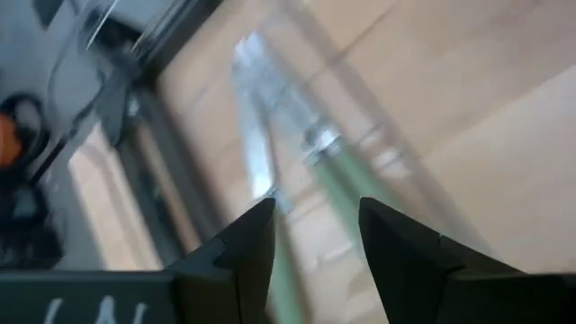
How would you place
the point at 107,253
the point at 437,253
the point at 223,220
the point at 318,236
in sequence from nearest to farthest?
the point at 437,253 → the point at 318,236 → the point at 223,220 → the point at 107,253

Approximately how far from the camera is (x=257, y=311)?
0.260 feet

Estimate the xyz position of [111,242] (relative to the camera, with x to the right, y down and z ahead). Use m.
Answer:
(-0.212, 0.092, 0.343)

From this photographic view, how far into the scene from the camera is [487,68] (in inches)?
6.71

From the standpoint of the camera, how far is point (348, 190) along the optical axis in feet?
0.662

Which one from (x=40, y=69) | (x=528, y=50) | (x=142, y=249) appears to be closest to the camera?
(x=528, y=50)

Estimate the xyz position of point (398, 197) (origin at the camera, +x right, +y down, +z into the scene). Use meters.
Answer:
(0.071, 0.021, 0.190)

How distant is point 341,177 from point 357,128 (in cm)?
3.6

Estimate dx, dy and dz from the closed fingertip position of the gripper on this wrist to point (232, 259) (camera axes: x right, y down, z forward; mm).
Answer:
(-23, 1, -47)

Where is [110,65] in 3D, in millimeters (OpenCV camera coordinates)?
(-184, -102, 295)

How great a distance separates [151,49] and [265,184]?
184 millimetres

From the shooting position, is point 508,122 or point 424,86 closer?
point 508,122

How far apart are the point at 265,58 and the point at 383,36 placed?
0.094m

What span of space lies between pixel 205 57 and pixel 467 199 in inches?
9.52

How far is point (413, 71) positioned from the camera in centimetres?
18.9

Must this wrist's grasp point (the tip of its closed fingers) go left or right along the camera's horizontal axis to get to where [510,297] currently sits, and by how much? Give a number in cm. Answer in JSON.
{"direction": "right", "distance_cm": 2.2}

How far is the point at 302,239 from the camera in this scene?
222mm

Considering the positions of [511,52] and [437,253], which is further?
[511,52]

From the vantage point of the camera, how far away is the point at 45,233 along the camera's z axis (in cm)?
211.6

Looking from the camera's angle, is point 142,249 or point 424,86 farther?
point 142,249

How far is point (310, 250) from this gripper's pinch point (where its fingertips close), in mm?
118

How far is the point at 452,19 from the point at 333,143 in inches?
4.20

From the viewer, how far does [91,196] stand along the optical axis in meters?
0.363

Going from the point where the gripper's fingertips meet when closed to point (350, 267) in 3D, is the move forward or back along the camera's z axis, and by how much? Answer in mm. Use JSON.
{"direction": "forward", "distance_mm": 95}

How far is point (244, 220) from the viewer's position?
0.085 meters

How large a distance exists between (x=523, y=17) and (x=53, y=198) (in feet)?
9.182

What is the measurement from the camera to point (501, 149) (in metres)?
0.167
